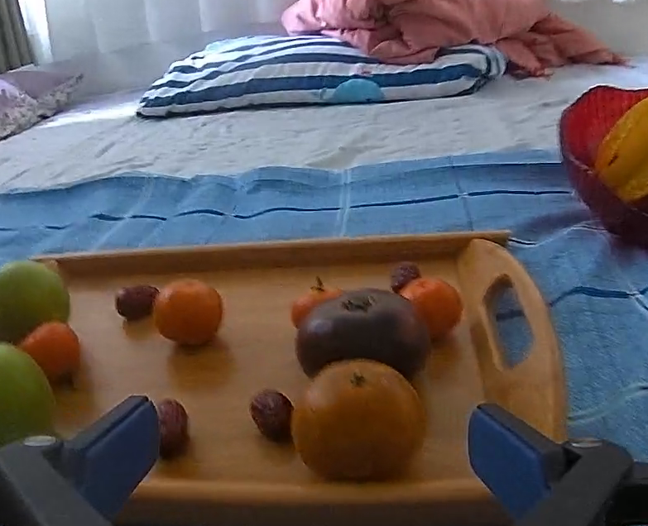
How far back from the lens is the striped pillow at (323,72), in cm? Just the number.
109.5
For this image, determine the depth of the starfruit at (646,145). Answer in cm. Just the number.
45.7
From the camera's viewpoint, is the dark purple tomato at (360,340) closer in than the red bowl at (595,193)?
yep
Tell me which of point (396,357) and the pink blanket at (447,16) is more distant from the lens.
pink blanket at (447,16)
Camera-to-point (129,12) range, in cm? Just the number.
161.6
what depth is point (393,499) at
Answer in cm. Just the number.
21.7
